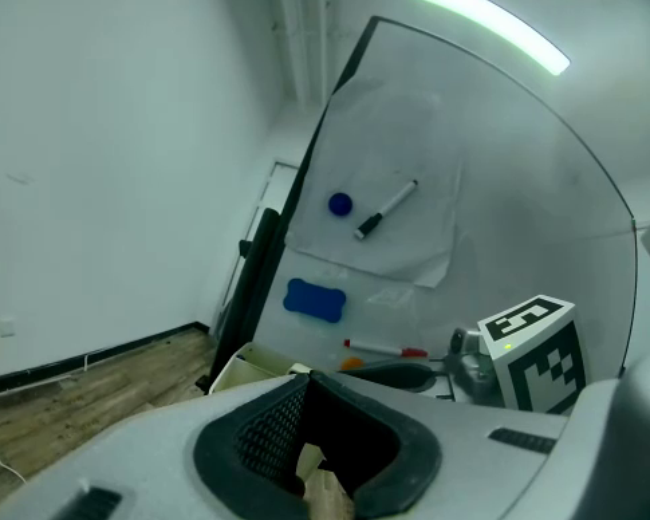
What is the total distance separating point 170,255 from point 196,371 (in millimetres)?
1055

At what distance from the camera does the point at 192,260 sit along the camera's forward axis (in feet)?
5.415

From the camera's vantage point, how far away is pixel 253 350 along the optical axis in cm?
22.9

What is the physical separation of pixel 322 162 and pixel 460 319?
0.278m

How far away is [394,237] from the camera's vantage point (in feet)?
0.829

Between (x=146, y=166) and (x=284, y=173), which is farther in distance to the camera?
(x=284, y=173)

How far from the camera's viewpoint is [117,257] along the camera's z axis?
0.924 meters

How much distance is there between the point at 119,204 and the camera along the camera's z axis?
86.1cm

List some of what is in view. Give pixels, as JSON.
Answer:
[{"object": "ceiling light", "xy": [485, 20]}]

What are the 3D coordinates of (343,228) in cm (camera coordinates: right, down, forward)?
(2.4, -3.9, 25.2)

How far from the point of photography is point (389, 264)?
0.247 m

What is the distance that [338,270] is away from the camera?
24.7 centimetres

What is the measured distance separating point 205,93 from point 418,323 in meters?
1.965

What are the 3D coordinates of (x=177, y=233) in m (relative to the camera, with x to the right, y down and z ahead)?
(-1.201, -0.233, 1.405)

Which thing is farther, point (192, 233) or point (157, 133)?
point (192, 233)

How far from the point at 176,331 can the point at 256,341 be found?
6.825 feet

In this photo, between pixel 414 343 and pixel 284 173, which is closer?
pixel 414 343

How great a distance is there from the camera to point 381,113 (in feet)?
0.872
